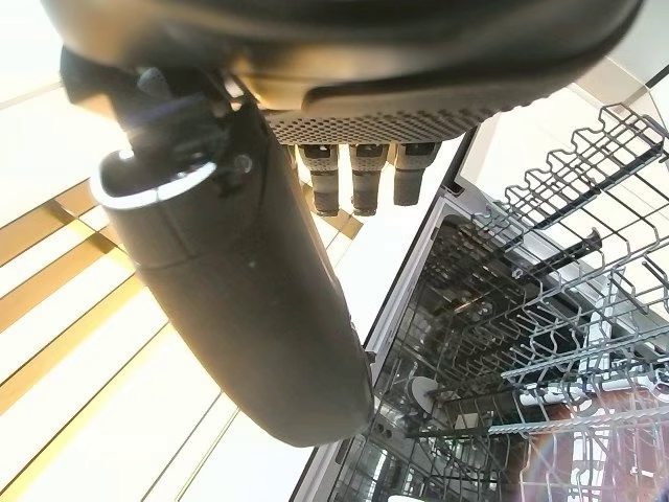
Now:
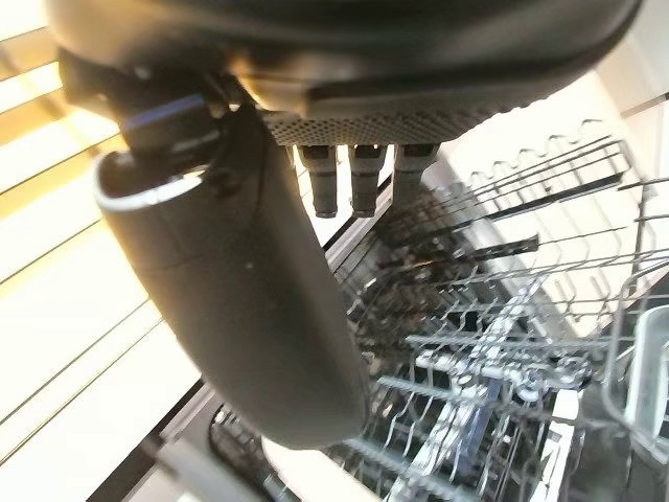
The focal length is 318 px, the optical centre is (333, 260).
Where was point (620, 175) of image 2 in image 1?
[658, 147]
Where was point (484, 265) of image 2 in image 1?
[549, 279]
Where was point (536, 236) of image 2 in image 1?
[594, 233]
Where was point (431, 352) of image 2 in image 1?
[534, 385]
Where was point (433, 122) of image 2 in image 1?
on the gripper
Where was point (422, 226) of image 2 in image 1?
[470, 256]
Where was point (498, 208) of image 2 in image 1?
[543, 216]
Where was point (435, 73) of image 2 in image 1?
on the gripper
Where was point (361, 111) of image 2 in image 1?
on the gripper
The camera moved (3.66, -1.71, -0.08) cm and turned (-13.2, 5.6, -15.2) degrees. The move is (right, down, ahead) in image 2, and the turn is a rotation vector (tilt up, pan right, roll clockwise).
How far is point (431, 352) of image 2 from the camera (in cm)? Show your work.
Match in image 1: (534, 385)
Lens distortion: small
Without the rotation = (534, 385) rotated by (13.2, -5.6, 15.2) degrees = (455, 341)
Disparity in x = 455 - 431 = 24 px
Pixels from centre = 455 - 333 = 122 px
Depth = (focal length · move right - pixels from centre · move ahead) / disparity = (318 · 3.66 - 122 · (-0.08)) / 24 = (1163.88 - (-9.76)) / 24 = 1173.64 / 24 = 48.9 cm
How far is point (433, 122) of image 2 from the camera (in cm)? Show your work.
Match in image 1: it moves with the camera, so can't triangulate
Depth ≈ 7.0 cm
